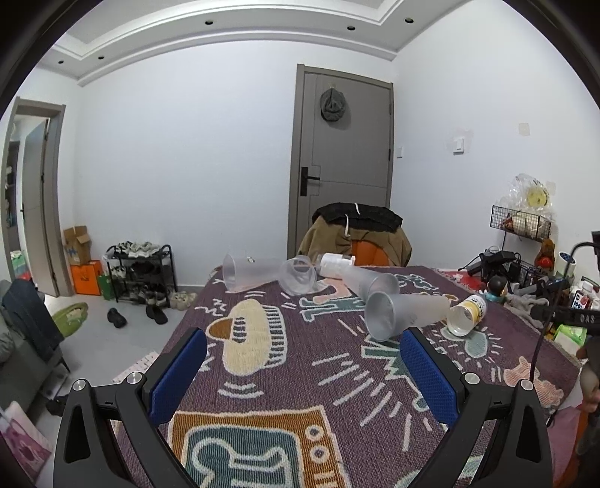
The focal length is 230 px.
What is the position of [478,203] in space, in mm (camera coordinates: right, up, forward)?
(912, 298, 912)

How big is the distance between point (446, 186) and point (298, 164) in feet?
3.597

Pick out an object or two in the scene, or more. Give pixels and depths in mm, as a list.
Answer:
- grey door (343,161): 1732 mm
- yellow lemon label (465,315): 350 mm
- patterned purple tablecloth (300,375): 290 mm
- shoe rack (141,270): 1573 mm

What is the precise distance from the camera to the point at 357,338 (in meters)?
0.378

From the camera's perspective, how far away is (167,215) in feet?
5.497

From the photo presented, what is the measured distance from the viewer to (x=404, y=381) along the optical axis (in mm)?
275

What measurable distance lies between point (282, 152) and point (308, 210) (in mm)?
506

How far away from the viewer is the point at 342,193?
5.973ft

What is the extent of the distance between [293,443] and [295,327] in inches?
9.00

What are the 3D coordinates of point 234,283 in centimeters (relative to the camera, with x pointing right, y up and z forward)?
(-15.5, -5.1, 51.1)

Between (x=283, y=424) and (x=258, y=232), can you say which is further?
(x=258, y=232)

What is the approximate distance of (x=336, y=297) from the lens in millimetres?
520

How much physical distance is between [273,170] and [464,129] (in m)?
1.391

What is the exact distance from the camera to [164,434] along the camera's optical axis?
0.544 feet

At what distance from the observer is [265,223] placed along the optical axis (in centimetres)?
182.4

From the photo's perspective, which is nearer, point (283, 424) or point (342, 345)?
point (283, 424)

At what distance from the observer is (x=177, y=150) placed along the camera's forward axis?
59.92 inches

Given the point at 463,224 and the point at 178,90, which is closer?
the point at 463,224
